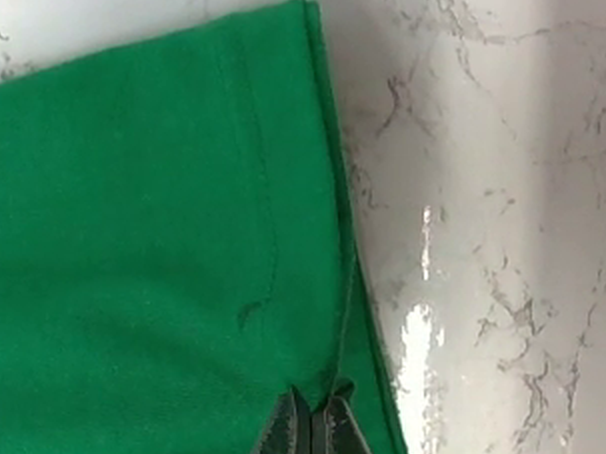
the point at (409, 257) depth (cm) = 20.9
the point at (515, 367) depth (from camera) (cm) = 21.3
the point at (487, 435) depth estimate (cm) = 21.8
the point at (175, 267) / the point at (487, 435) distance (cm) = 10.0
